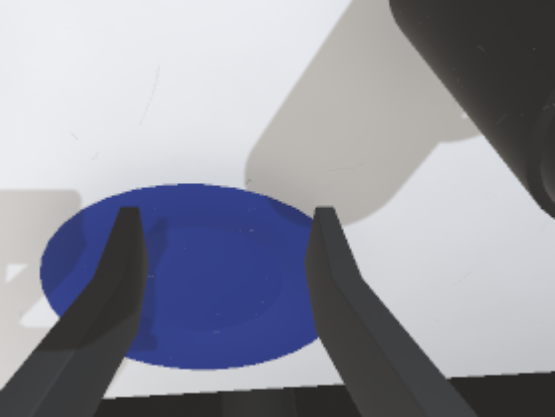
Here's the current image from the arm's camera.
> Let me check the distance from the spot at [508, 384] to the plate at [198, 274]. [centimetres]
234.5 cm
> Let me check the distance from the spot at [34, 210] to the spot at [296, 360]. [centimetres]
26.0 cm
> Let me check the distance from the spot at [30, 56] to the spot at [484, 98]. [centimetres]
18.2 cm
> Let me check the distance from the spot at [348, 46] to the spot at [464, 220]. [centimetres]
14.5 cm
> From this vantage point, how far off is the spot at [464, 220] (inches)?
11.2 in
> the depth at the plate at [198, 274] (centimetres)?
29.4 cm
